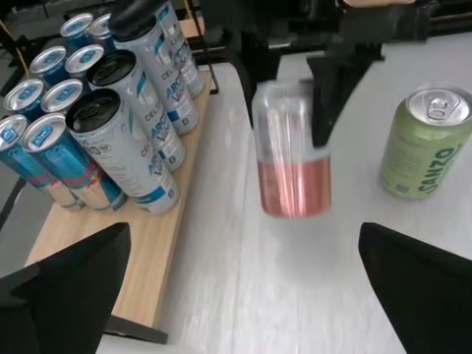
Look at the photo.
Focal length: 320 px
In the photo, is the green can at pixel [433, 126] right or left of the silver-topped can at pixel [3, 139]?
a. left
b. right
b
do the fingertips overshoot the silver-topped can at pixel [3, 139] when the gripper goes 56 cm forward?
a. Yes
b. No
a
